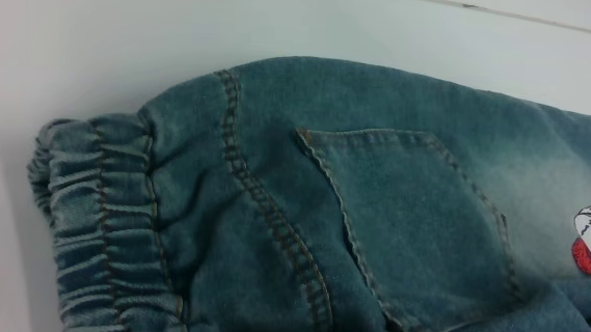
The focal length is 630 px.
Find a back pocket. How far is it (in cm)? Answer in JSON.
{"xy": [428, 237], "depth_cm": 32.9}
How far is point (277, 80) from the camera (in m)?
0.310
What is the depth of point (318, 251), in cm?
27.5
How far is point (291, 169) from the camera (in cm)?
29.7
